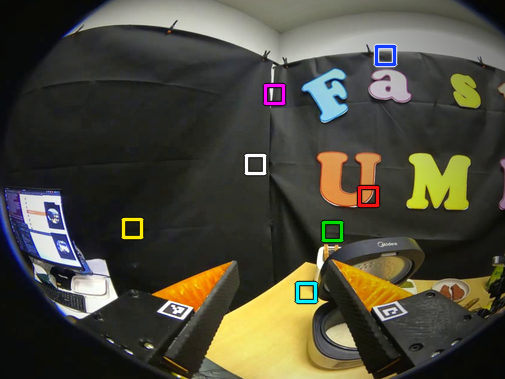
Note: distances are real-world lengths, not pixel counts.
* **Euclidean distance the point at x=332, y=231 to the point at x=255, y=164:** 558 millimetres
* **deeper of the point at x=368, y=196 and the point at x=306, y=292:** the point at x=368, y=196
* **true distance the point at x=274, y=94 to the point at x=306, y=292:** 1167 millimetres
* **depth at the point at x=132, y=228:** 624 millimetres
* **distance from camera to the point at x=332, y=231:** 876 millimetres
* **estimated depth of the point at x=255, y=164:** 991 millimetres
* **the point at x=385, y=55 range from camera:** 576 millimetres
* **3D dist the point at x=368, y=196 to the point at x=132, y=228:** 1030 millimetres
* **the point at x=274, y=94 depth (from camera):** 1012 millimetres
